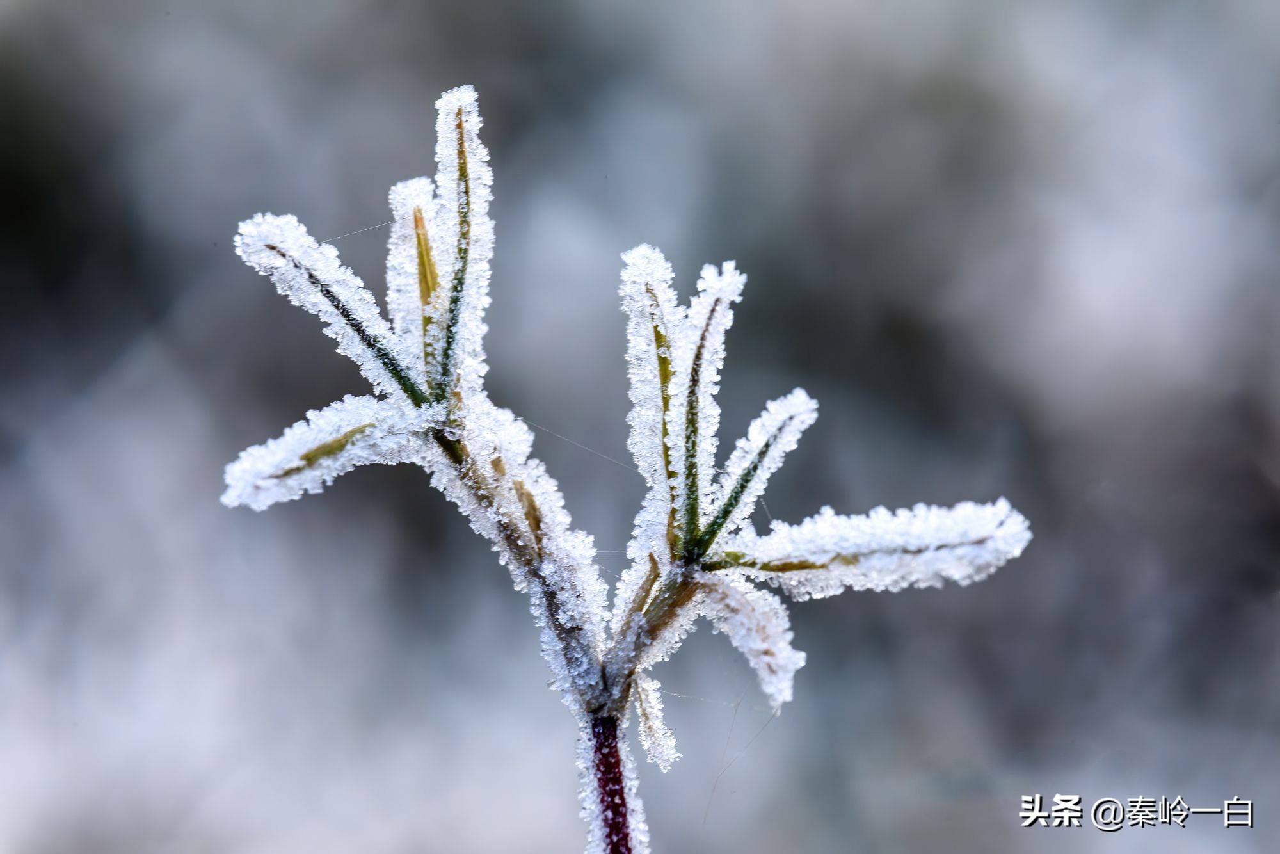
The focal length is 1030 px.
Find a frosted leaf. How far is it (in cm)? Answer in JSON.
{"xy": [648, 412], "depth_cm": 4.9}
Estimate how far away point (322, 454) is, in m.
0.044
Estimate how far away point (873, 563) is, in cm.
4.3
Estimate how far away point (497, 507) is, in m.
0.047
